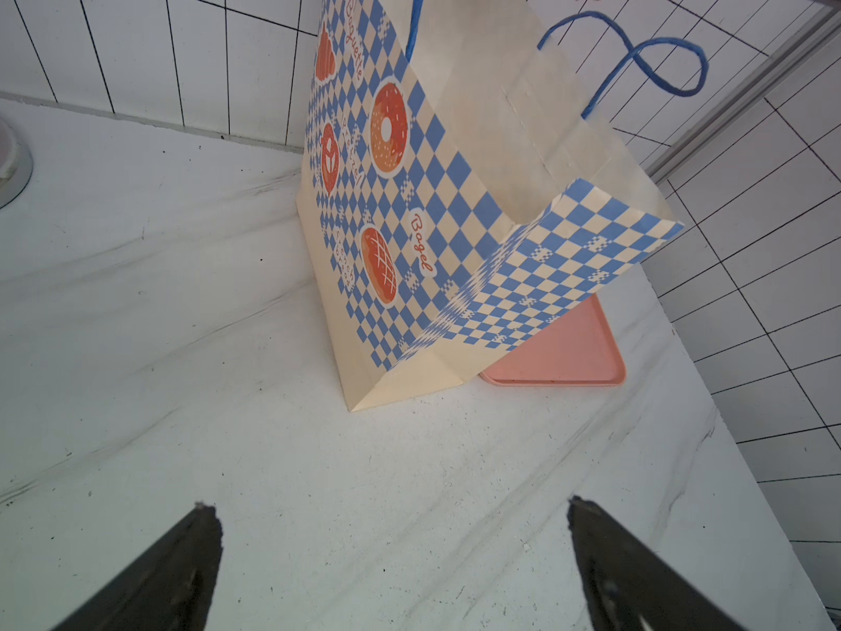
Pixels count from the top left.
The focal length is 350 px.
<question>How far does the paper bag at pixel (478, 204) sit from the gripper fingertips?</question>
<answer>12.7 cm</answer>
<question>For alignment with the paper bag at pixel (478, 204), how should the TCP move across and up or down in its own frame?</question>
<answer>right 4.4 cm; up 5.8 cm</answer>
